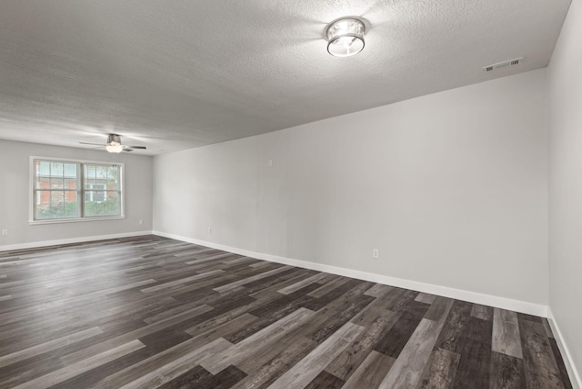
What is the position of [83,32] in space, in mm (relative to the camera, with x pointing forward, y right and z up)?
(2024, -1549, 1210)

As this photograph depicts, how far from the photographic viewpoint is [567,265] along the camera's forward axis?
76.9 inches

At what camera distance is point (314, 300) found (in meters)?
3.23

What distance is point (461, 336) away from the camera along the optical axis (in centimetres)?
240

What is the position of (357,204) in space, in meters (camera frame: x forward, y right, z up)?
(4.04, 1.00, -0.14)

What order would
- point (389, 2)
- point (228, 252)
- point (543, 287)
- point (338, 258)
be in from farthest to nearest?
point (228, 252), point (338, 258), point (543, 287), point (389, 2)

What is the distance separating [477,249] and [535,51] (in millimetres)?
1994

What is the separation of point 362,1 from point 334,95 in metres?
1.65

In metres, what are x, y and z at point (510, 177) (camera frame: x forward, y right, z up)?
(2.88, 2.34, 0.18)

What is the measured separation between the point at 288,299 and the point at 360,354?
1.27 metres

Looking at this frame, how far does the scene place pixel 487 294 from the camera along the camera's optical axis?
3.02 meters

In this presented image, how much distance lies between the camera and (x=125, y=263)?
4.91 metres

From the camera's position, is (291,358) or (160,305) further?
(160,305)

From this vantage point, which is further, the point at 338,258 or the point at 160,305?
the point at 338,258

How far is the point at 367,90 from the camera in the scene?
3.20 m

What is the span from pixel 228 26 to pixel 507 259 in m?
3.50

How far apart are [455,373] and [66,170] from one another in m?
8.63

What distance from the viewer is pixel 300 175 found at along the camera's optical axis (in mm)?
4753

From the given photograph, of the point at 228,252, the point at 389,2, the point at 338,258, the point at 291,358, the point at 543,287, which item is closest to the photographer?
the point at 389,2

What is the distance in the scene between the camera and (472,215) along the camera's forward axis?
10.2 ft

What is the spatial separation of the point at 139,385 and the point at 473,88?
4.14 metres

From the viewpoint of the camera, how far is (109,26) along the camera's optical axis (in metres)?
1.95

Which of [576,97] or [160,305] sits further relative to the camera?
[160,305]
